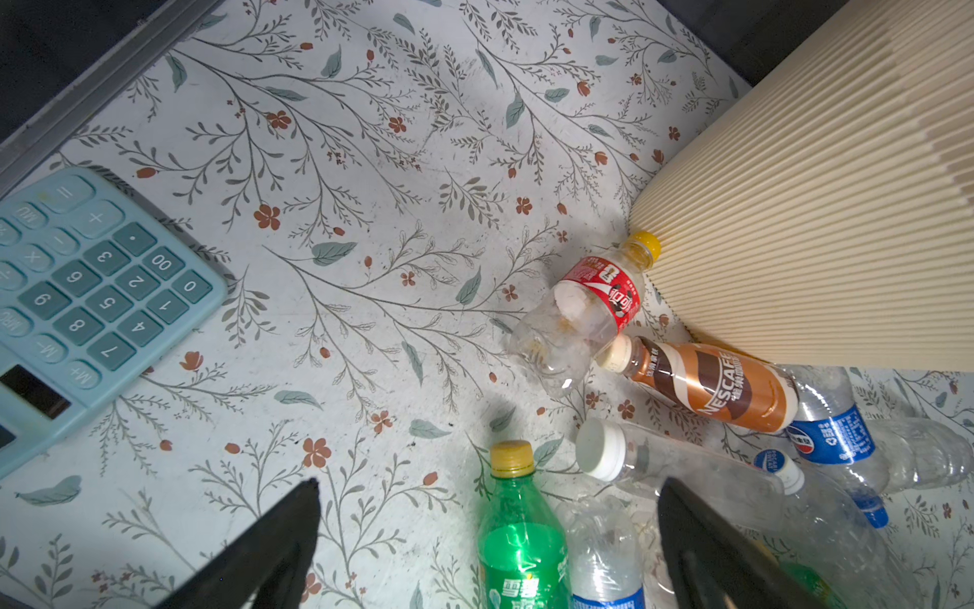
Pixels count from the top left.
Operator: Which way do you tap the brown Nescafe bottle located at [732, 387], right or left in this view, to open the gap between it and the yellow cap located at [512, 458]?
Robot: right
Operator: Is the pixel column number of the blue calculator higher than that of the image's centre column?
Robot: no
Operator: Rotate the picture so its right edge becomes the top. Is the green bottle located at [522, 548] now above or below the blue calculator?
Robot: above
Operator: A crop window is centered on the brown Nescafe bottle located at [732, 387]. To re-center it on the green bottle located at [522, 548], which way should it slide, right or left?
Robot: left
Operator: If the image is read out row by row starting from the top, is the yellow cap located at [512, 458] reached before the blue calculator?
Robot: no
